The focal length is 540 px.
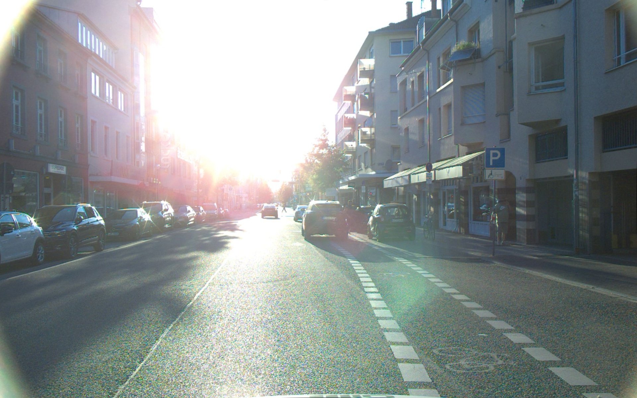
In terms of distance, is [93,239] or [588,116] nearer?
[588,116]

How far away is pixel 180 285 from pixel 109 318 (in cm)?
311

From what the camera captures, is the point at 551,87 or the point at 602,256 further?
the point at 551,87

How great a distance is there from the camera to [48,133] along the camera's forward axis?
84.8 feet

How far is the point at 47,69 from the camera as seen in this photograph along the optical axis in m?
25.9

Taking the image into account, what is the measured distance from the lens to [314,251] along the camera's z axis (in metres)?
17.9

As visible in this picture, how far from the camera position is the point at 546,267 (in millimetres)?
13248

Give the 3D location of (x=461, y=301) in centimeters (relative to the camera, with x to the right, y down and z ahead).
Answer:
(220, 162, 857)

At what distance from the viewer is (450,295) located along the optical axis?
29.9ft

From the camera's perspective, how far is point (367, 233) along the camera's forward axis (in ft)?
94.1

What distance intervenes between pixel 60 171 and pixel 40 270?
14.3m

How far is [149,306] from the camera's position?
8.16 metres

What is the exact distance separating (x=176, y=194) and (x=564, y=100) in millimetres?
42149

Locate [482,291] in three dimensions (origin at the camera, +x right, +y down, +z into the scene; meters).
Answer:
(2.86, 1.64, 9.67)

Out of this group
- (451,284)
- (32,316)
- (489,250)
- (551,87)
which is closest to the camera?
(32,316)

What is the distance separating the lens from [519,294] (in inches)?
366

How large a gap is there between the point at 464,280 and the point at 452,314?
3.67 m

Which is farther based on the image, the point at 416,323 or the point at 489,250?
the point at 489,250

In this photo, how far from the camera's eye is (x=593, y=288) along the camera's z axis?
397 inches

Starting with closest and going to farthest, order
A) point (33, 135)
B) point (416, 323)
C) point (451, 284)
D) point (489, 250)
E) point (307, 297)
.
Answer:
point (416, 323) < point (307, 297) < point (451, 284) < point (489, 250) < point (33, 135)

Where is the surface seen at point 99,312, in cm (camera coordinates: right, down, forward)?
(-322, 160, 770)

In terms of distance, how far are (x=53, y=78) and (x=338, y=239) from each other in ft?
52.6

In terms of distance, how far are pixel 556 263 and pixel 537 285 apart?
3822mm
